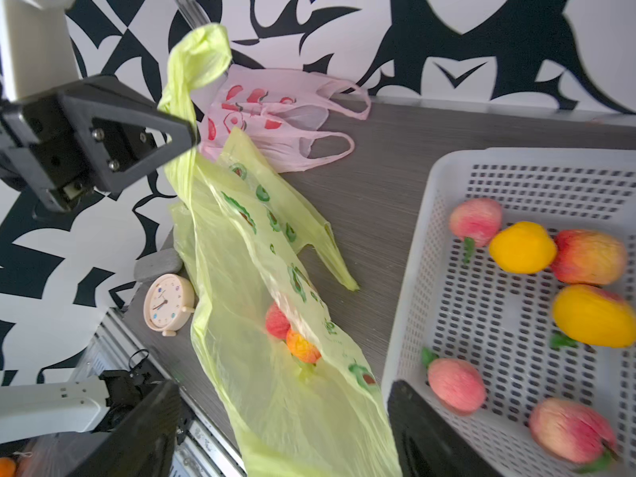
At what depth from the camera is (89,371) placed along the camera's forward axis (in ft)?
2.06

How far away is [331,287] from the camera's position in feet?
1.64

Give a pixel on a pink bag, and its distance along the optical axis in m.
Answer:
[274,119], 0.650 m

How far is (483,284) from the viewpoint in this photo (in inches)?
16.75

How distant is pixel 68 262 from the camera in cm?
57.5

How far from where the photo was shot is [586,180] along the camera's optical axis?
0.35 metres

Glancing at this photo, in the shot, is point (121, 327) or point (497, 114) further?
point (121, 327)

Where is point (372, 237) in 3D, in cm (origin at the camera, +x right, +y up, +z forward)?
(9.7, 0.1, 50.6)

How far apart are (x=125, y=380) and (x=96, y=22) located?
660 mm

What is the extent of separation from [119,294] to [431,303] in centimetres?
78.3

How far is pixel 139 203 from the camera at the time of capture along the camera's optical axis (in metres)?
0.68

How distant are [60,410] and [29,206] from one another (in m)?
0.40

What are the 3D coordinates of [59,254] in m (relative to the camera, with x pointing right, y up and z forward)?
(-0.595, -0.034, 0.555)

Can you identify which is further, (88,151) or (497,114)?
(497,114)

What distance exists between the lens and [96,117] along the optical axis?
16.0cm

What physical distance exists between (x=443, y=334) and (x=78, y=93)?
480 mm

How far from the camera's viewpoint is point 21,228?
48.8cm

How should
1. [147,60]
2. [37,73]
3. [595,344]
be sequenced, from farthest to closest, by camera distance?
[147,60], [595,344], [37,73]
